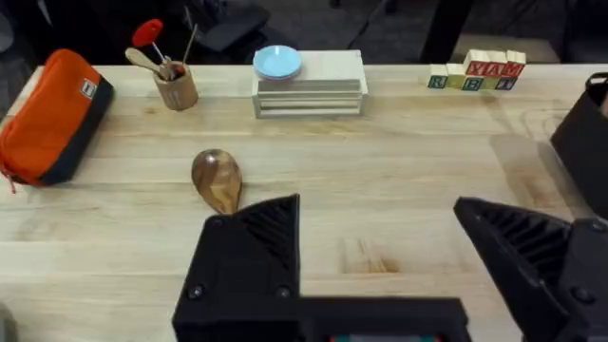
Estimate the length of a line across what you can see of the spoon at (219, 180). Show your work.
Actual size ≈ 6.3 cm
Edge pixels: (198, 191), (239, 171)
Apparent size = √((239 - 198)² + (191 - 171)²) = 46 px
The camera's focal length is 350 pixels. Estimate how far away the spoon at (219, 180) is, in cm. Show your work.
Depth = focal length · actual size / apparent size = 350 · 6.3 / 46 = 47.9 cm
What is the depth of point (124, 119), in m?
0.586
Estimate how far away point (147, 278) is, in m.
0.432
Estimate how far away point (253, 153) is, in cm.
54.3
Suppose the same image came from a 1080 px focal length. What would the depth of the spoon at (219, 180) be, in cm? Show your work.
Depth = focal length · actual size / apparent size = 1080 · 6.3 / 46 = 147.9 cm
